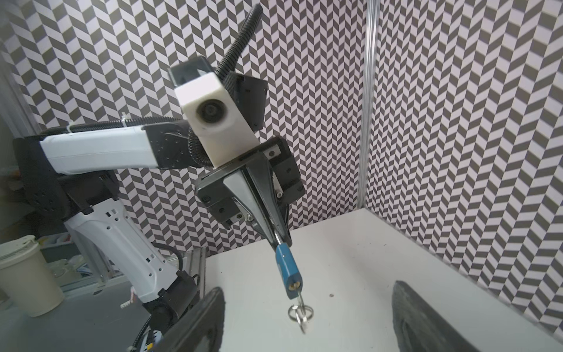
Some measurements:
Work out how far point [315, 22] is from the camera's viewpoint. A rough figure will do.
About 0.66 m from the camera.

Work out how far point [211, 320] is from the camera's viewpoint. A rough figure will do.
About 0.07 m from the camera.

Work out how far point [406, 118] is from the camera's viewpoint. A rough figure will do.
About 0.68 m from the camera.

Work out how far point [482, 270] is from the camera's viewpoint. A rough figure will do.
About 0.55 m from the camera.

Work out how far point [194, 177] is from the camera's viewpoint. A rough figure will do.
About 0.65 m from the camera.

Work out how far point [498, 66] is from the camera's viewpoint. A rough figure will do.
About 0.44 m from the camera.

